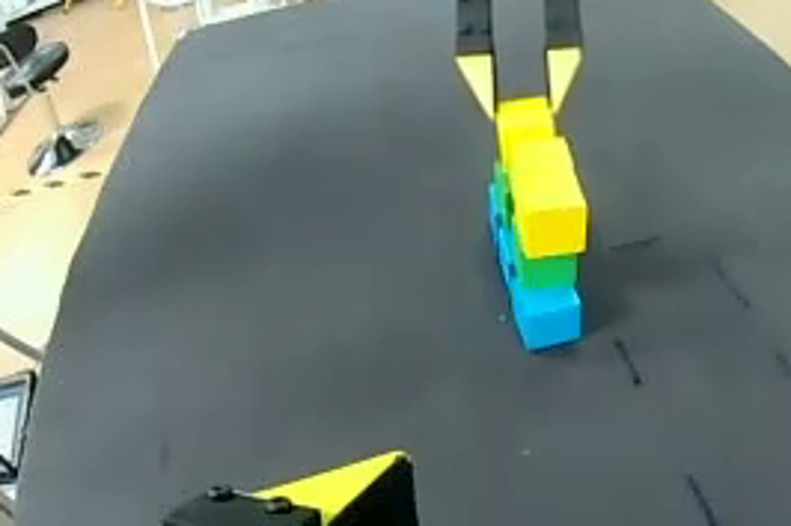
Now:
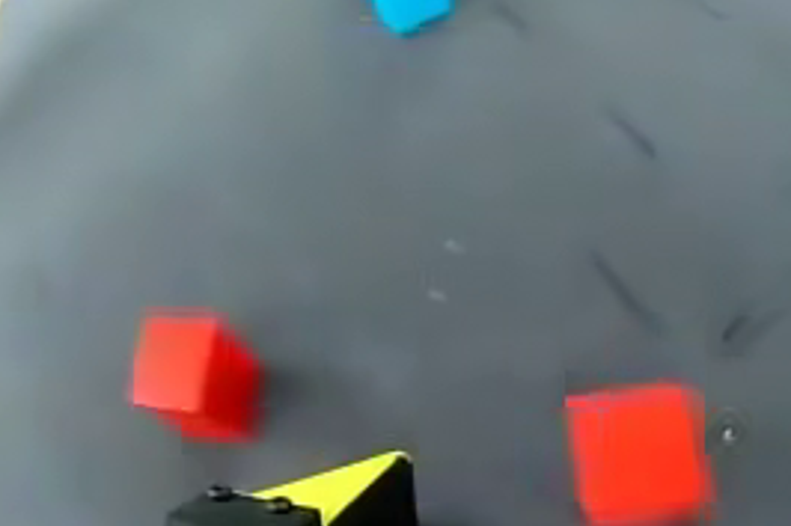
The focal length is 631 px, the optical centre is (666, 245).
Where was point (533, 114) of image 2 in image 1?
[629, 472]
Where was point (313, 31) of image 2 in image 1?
[452, 312]
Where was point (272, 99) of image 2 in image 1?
[406, 373]
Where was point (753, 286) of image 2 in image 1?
out of view
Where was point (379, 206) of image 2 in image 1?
[488, 520]
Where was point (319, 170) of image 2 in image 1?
[442, 467]
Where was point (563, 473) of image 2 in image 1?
out of view
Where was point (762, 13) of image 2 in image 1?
out of view
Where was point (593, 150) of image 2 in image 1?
[671, 519]
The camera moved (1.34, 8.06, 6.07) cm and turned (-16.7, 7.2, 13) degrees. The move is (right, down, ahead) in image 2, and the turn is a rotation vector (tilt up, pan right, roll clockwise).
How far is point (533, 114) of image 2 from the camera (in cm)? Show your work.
Match in image 1: (629, 472)
Lens distortion: too large to triangulate
Depth by eye ≈ 24.4 cm
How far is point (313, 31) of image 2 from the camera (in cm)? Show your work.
Match in image 1: (452, 312)
Lens distortion: too large to triangulate
Depth by eye ≈ 27.0 cm
